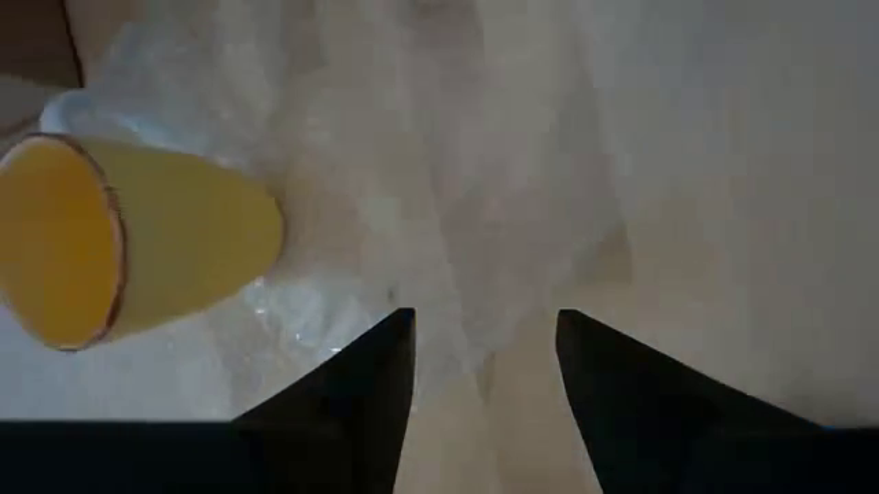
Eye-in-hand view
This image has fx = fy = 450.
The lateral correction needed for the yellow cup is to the left.
